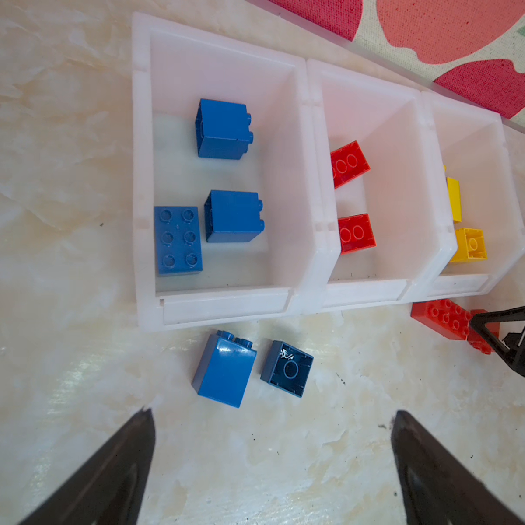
the small blue studded plastic brick seen at (288, 363) real width: 0.037 m
distance camera to the small blue studded plastic brick seen at (288, 363): 0.241 m
